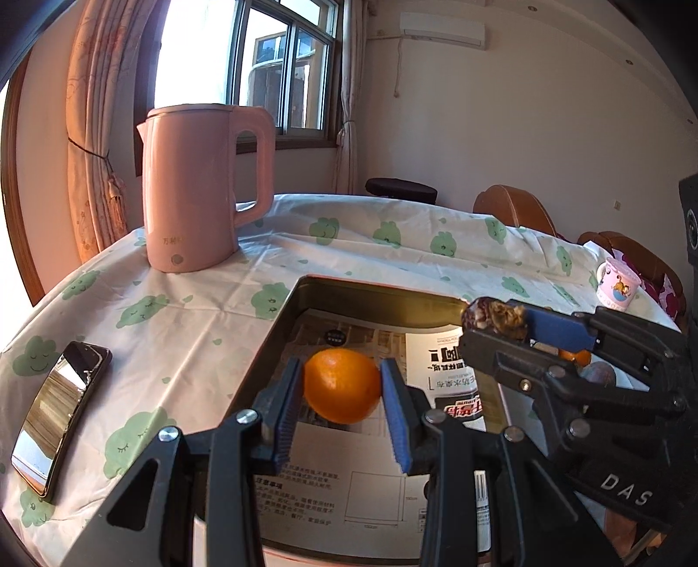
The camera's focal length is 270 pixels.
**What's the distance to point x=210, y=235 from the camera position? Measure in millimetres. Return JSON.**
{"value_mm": 306}

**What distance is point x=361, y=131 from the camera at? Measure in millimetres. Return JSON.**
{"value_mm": 2167}

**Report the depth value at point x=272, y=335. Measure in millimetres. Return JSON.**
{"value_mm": 168}

